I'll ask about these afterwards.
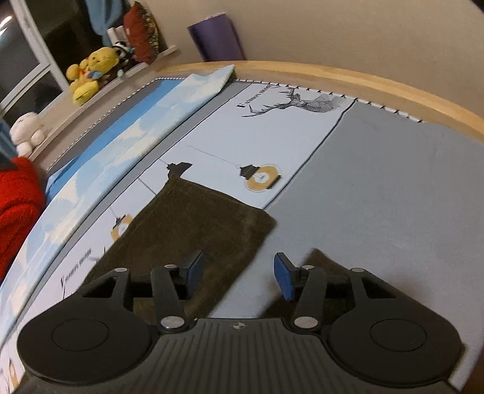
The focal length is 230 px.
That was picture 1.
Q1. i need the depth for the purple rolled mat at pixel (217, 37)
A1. 85.9 cm

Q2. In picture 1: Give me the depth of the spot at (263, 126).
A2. 43.5 cm

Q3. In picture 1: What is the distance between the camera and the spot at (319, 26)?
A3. 62.1 cm

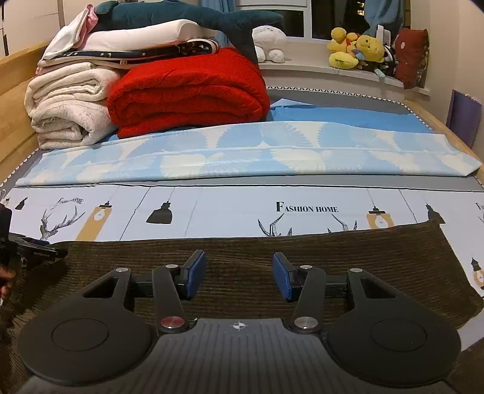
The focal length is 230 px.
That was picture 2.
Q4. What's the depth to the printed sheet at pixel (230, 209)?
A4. 44.1 cm

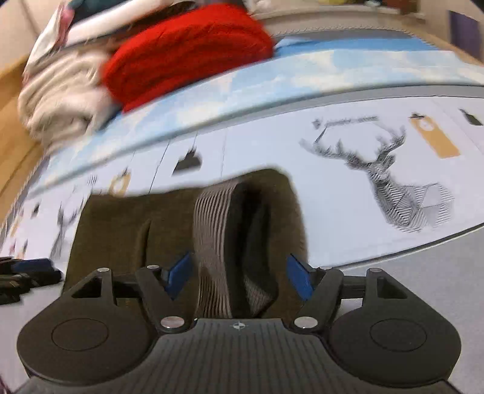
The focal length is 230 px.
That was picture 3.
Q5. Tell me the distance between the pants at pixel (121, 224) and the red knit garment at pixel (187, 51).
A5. 55.2 cm

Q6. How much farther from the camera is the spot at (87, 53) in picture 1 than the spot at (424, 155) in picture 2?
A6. 69.0 cm

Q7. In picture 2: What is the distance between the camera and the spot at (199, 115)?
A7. 69.4 cm

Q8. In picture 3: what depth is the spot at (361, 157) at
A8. 28.6 cm

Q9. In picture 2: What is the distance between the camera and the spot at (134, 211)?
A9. 45.3 cm

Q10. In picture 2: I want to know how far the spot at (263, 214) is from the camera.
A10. 42.5 cm

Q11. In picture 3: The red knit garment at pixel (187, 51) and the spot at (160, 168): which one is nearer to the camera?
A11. The spot at (160, 168)

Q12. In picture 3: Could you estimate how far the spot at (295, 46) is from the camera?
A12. 64.2 cm

